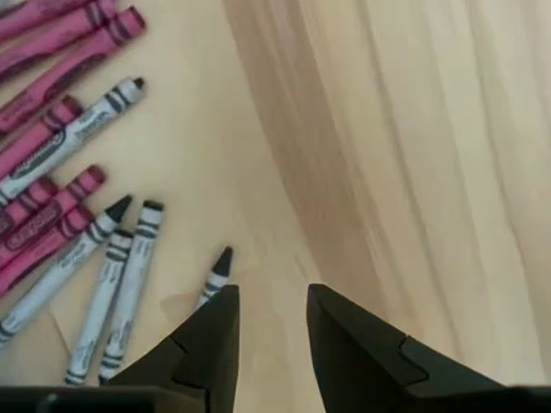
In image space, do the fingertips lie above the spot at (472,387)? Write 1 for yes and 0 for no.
1
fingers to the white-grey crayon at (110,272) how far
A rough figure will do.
~9 centimetres
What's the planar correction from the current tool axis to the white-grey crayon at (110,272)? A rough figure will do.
left: 6 centimetres, down: 2 centimetres
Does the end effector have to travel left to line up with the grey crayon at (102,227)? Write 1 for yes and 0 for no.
1
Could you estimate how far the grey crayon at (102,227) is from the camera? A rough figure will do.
~17 centimetres
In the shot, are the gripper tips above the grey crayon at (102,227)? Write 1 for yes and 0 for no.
0
